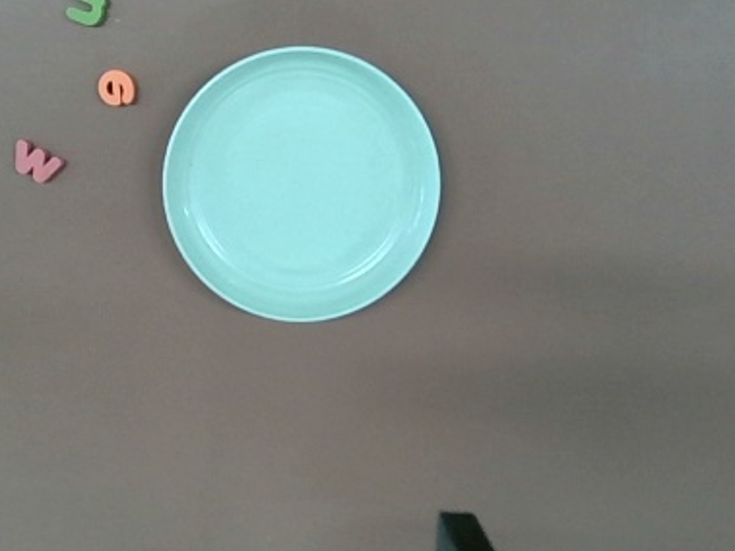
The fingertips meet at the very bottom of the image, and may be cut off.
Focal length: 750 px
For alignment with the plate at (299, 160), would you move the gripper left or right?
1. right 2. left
1
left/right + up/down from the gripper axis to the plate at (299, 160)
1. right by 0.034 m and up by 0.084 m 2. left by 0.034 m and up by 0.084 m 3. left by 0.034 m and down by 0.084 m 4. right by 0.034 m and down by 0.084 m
1
